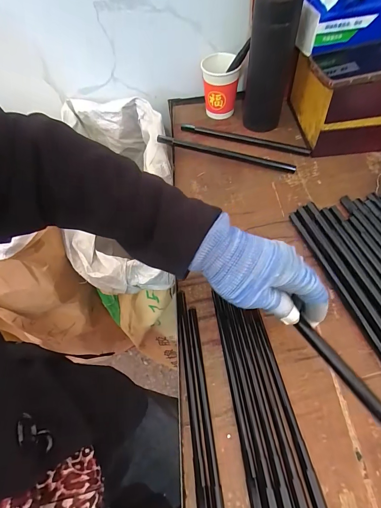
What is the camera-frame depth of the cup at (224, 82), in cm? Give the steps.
Opposite edges: (224, 52), (212, 118)
True span parallel to the image plane ≈ 12.4 cm
Span in the image = √((224 - 212)² + (118 - 52)²) = 67 px
Focal length ≈ 290 px
Distance from the camera = focal length · true span / span in the image = 290 · 12.4 / 67 = 53.7 cm
